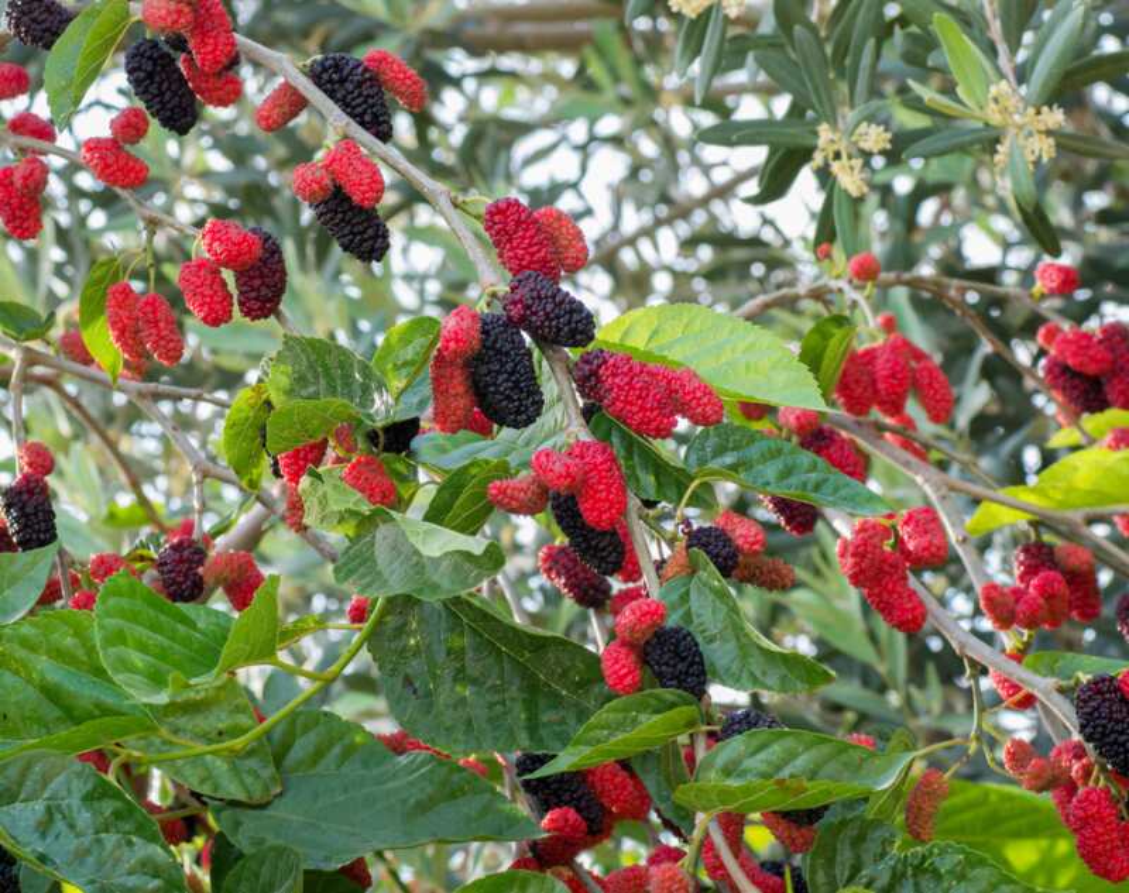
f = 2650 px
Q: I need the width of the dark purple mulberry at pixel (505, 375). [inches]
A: 0.5 in
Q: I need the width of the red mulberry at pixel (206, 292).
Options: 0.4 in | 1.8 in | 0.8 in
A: 0.4 in
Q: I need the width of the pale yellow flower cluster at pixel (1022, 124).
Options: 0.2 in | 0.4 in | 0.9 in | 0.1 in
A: 0.9 in
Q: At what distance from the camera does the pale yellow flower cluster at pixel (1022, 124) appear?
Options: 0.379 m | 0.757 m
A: 0.757 m
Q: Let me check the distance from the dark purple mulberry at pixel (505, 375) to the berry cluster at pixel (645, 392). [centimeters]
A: 2.8 cm
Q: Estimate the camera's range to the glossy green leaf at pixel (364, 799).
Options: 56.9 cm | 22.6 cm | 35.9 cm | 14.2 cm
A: 56.9 cm
